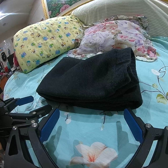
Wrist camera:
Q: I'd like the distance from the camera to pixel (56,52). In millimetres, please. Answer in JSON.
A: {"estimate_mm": 458}
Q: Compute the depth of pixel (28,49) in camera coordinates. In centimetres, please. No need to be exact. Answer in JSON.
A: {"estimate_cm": 36}
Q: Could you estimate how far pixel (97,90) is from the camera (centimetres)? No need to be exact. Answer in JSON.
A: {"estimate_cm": 14}
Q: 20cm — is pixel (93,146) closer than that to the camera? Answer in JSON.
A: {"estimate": true}
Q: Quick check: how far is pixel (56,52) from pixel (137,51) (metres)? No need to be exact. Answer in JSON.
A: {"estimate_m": 0.44}
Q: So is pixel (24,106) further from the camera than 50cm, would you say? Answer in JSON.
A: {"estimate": false}
